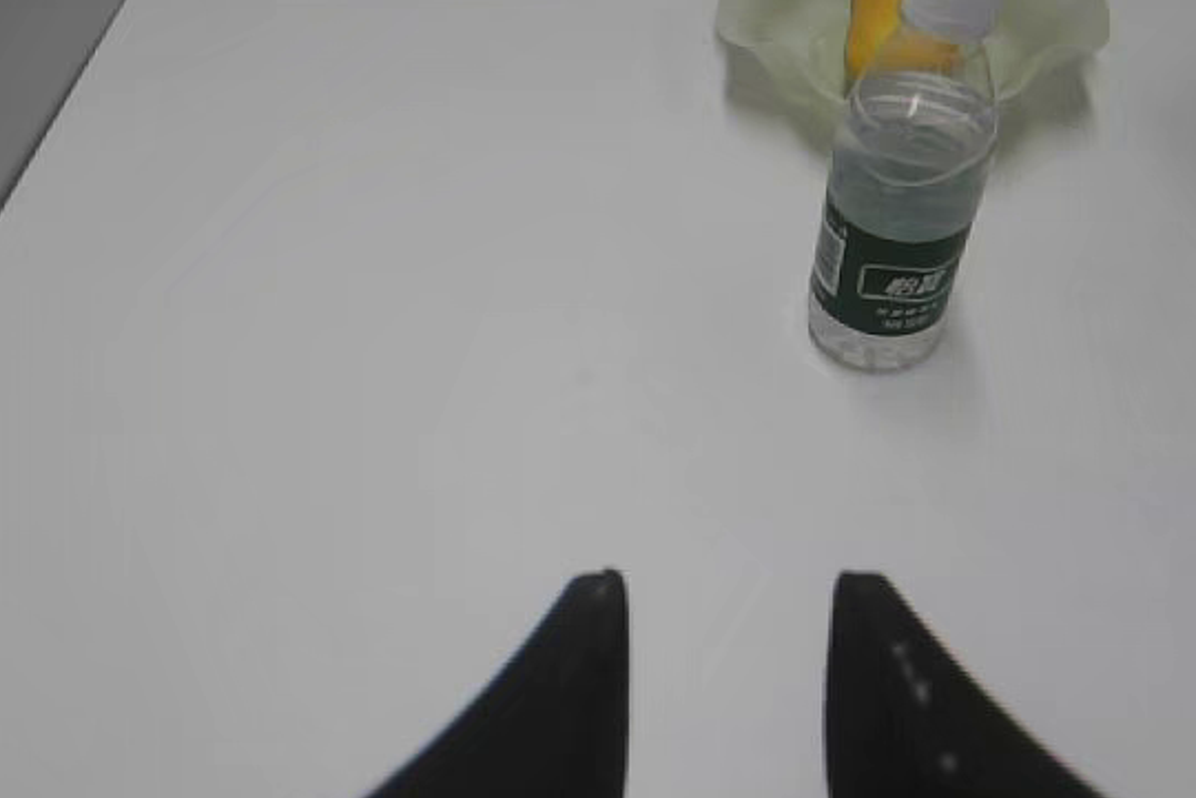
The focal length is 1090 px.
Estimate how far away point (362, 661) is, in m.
0.363
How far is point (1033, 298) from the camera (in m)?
0.489
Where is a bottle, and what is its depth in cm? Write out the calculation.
Position in the image: (915, 138)
Edges: (836, 137), (986, 173)
Span in the image = sqrt((986 - 836)**2 + (173 - 137)**2) = 154 px
Real span ~ 5.5 cm
Depth = focal length * real span / span in the image = 1090 * 5.5 / 154 = 38.9 cm
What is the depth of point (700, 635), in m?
0.373
